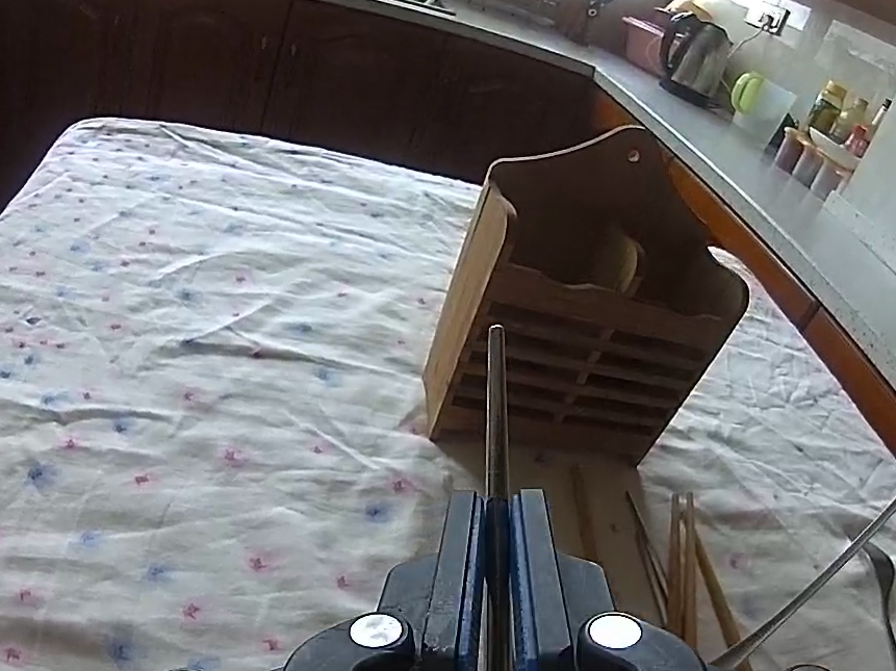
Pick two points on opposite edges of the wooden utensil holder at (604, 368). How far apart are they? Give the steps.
Real size ≈ 18.9 cm
Edges: (552, 446), (647, 131)
Size in pixels = √((647 − 552)² + (446 − 131)²) = 329 px
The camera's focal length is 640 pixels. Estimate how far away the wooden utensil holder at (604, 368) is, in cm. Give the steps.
Depth = focal length × real size / size in pixels = 640 × 18.9 / 329 = 36.8 cm
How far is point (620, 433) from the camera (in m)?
0.382
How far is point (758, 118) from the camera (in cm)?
136.3
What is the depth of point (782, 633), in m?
0.321
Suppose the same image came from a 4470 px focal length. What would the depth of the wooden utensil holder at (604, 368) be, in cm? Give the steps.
Depth = focal length × real size / size in pixels = 4470 × 18.9 / 329 = 256.8 cm
